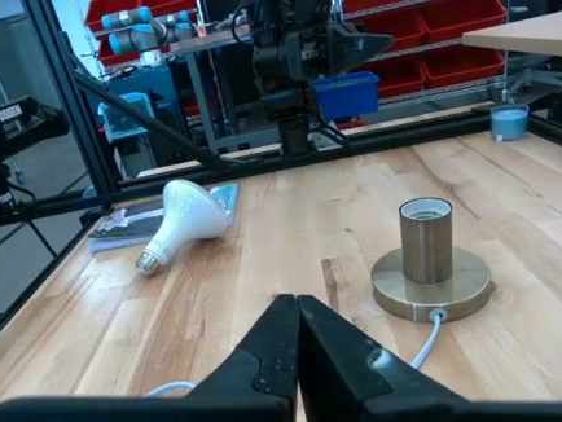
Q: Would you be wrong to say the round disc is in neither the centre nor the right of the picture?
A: yes
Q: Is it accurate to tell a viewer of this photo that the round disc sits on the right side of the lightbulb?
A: yes
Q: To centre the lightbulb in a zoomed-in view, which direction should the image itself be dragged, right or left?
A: right
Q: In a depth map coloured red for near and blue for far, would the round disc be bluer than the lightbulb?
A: no
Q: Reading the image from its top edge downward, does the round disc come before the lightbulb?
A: no
